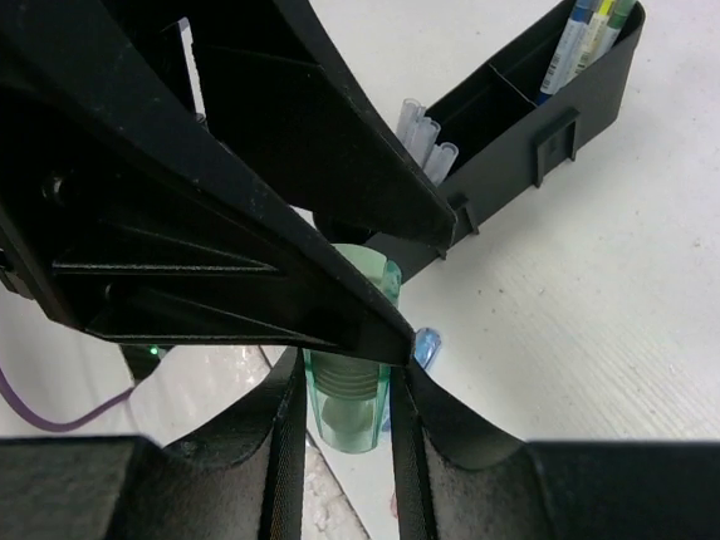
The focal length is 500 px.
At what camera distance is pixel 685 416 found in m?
0.312

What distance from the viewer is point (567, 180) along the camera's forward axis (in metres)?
0.383

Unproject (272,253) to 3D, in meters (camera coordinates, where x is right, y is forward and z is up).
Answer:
(-0.018, 0.099, 0.003)

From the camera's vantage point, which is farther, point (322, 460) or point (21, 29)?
point (322, 460)

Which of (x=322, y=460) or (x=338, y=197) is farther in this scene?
(x=322, y=460)

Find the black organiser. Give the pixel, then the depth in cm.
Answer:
(572,111), 32.6 cm

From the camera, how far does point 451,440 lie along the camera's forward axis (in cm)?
7.6

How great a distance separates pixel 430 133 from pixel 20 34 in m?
0.256

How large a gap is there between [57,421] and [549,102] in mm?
514

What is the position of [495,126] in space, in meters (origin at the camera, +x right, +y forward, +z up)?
(0.100, 0.368, 0.106)

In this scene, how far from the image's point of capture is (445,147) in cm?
29.5

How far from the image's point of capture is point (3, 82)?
0.078 m

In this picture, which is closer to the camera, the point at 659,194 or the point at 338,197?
the point at 338,197

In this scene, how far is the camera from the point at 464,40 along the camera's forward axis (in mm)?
453

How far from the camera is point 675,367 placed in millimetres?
322

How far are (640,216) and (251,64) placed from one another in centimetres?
32.8

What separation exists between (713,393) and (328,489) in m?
0.270

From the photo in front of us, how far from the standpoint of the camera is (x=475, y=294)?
381mm
